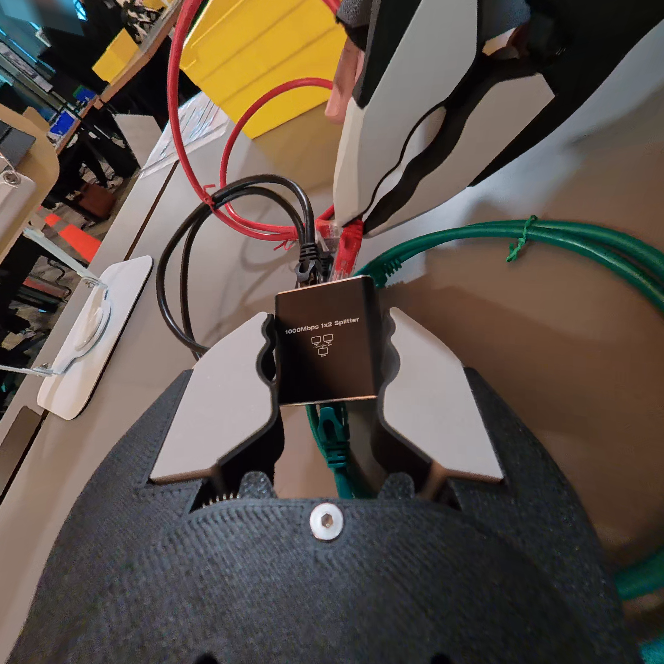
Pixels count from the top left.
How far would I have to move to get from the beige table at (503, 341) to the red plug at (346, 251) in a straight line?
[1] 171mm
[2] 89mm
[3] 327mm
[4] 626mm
[2]
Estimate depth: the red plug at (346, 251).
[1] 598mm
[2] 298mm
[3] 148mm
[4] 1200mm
[3]
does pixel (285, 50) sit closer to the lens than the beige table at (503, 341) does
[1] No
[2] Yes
[1]
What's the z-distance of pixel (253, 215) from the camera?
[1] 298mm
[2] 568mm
[1]
